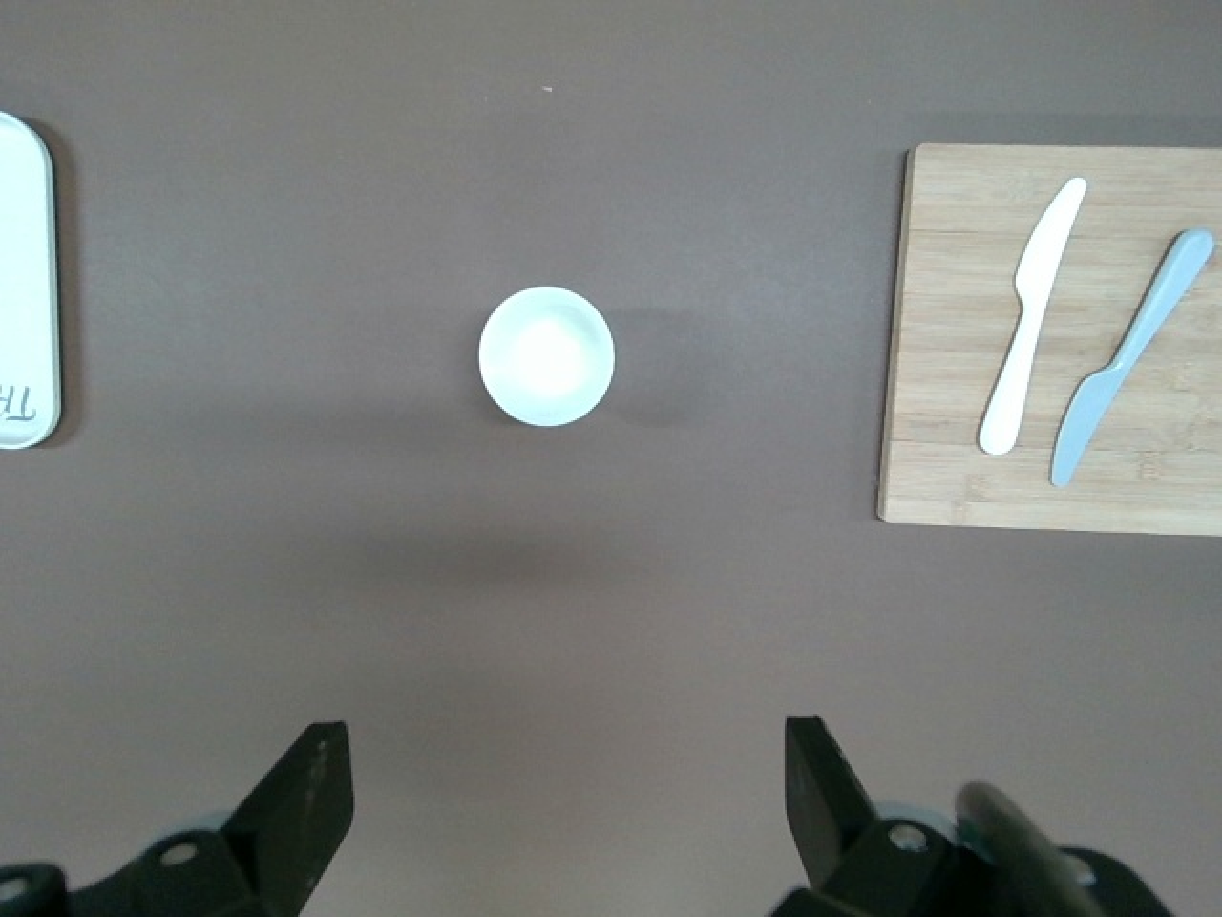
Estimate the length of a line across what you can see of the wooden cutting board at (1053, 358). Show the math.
Actual span ~ 23.7 cm
Edge pixels: (1049, 528), (1059, 148)
Span in the image = sqrt((1059 - 1049)**2 + (528 - 148)**2) = 380 px
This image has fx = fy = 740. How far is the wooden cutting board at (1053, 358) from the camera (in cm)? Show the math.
Distance = focal length * actual span / span in the image = 740 * 23.7 / 380 = 46.2 cm
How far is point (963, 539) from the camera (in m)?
0.496
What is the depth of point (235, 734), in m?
0.540
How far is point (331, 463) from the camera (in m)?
0.507
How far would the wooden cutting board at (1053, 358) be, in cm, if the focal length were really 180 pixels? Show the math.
Distance = focal length * actual span / span in the image = 180 * 23.7 / 380 = 11.2 cm
